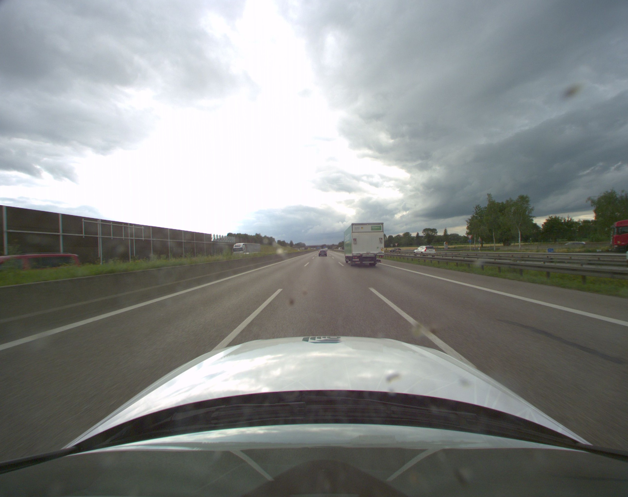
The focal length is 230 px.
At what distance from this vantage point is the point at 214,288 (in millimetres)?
9539

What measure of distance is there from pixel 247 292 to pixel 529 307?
8.24m

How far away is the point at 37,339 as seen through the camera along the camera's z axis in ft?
13.8

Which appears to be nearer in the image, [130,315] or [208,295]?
[130,315]

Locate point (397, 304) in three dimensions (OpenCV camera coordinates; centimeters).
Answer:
(209, 151, 623)

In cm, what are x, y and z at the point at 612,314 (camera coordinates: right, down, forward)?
(628, 142, 502)

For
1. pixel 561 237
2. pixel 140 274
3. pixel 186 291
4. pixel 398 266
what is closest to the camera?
pixel 140 274

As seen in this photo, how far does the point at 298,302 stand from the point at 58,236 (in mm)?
37965

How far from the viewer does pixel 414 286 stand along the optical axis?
911 centimetres

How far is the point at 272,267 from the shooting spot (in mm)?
20284

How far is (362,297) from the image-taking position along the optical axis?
23.9 feet

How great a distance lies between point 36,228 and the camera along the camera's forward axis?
2632 centimetres

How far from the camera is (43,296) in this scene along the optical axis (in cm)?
509

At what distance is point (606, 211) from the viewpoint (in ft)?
111

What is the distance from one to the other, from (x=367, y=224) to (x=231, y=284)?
1072 centimetres

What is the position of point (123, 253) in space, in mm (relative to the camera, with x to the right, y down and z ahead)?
(-31193, 1065, 37611)

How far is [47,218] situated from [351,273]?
36401 millimetres

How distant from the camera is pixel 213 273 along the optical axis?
42.3 feet

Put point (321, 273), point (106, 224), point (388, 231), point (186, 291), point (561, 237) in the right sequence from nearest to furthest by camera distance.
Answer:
point (186, 291) → point (321, 273) → point (388, 231) → point (106, 224) → point (561, 237)

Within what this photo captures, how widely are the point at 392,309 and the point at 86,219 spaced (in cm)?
4269

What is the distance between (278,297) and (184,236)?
55880 millimetres

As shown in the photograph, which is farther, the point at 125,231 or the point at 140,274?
the point at 125,231

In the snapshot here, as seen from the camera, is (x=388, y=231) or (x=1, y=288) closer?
(x=1, y=288)
